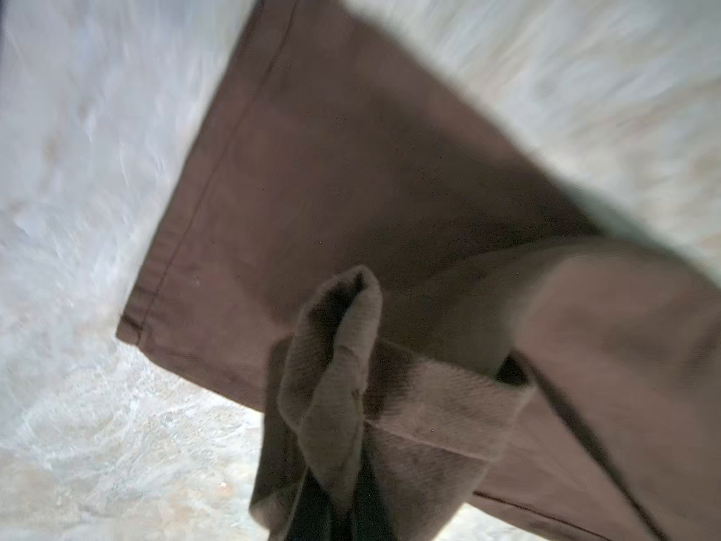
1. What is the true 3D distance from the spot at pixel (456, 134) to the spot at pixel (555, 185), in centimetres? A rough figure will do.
My estimate is 7 cm.
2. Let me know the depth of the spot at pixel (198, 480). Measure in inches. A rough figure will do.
I'd say 9 in.
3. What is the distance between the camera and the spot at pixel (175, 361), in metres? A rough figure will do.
It's about 0.20 m away.
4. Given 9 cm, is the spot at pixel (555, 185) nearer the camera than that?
No
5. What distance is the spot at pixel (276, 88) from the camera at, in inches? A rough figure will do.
6 in, roughly.
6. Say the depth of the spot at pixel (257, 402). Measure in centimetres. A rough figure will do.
Its depth is about 21 cm.
